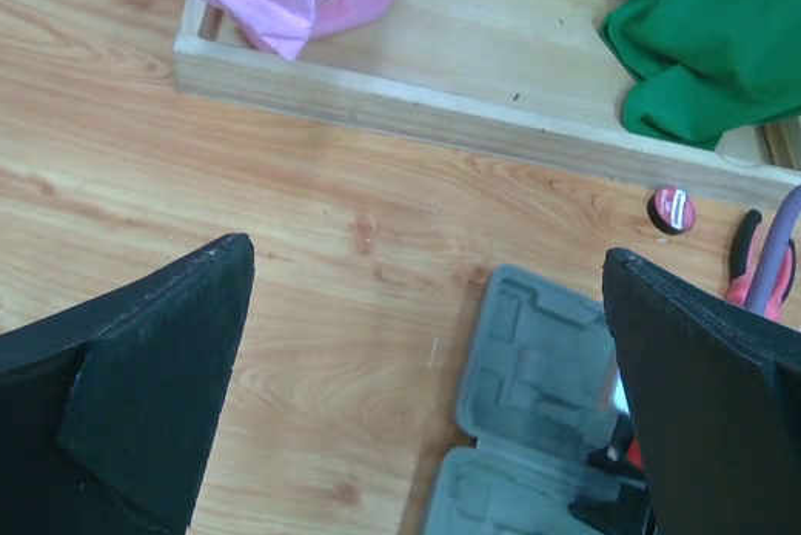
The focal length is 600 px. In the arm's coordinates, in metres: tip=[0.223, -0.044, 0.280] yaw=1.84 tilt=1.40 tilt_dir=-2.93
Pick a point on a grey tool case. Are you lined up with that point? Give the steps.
Grey tool case: pixel (539, 343)
Going straight down, the gripper lands at: (294, 413)
Offset right in the image ≈ 0.169 m
Offset up in the image ≈ 0.058 m
Image right, in the arm's axes = (cos(yaw), sin(yaw)) = (cos(1.84), sin(1.84)) = (-0.266, 0.964)
Image up, in the arm's axes = (-sin(yaw), cos(yaw)) = (-0.964, -0.266)
Move = offset right × image right + offset up × image up = 0.169 × (-0.266, 0.964) + 0.058 × (-0.964, -0.266) = (-0.101, 0.147) m
New position = tip + move = (0.223, -0.044) + (-0.101, 0.147) = (0.122, 0.103) m
Distance to move = √((-0.101)² + 0.147²) = 0.178 m
Lined up (within 0.02 m)? 0.178 ≥ 0.02, so no
